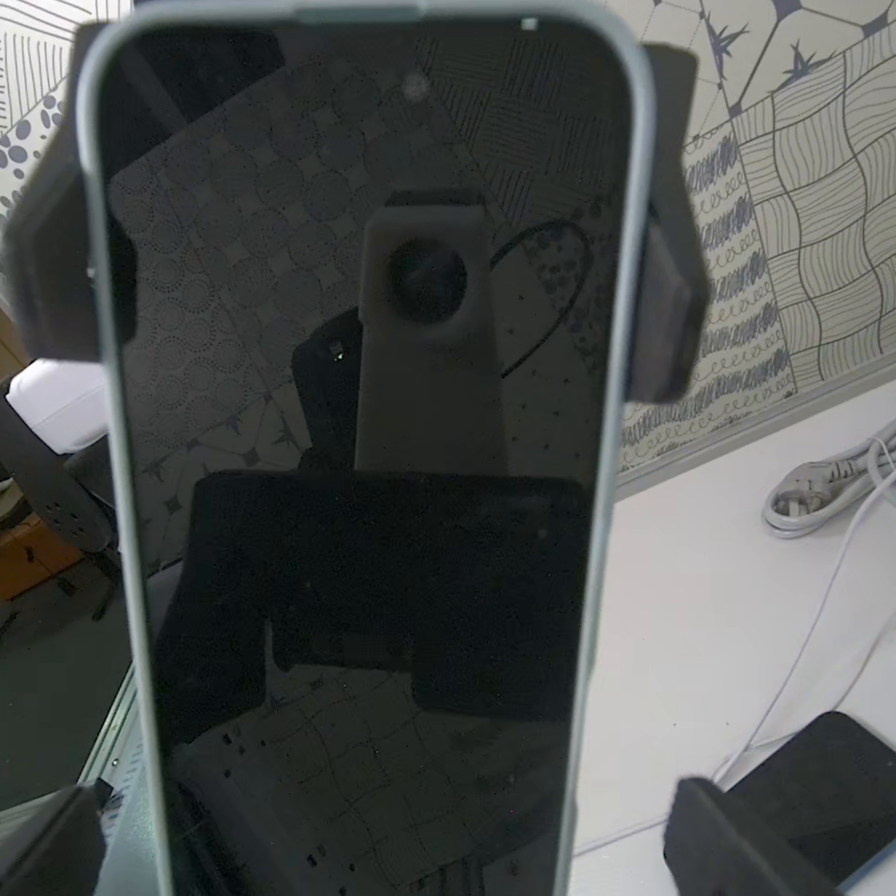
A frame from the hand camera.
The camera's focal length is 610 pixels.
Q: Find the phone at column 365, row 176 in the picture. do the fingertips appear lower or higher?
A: In the picture, the fingertips appear lower than the phone at column 365, row 176.
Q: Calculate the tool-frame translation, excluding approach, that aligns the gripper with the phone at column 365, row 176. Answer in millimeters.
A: The gripper should go 3 millimeters left and 84 millimeters up.
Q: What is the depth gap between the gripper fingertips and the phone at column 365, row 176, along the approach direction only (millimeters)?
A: The phone at column 365, row 176: 27 millimeters.
